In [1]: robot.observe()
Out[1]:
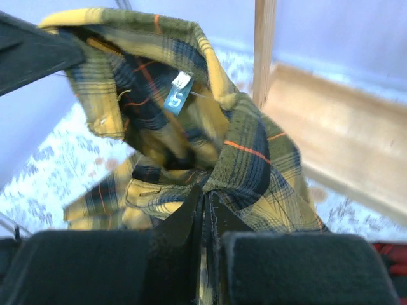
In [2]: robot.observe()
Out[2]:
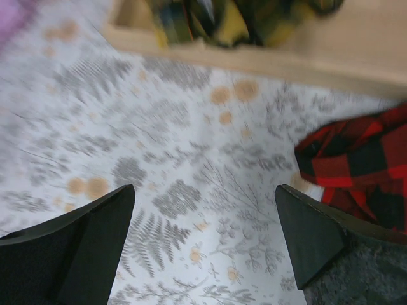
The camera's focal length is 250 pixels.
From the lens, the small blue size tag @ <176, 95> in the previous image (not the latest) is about 20.0 cm away.
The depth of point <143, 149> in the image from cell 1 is 23.7 cm.
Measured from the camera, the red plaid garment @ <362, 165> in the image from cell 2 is 27.2 cm away.
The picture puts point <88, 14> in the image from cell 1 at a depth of 15.9 cm.
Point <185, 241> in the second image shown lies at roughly 36.4 cm from the camera.
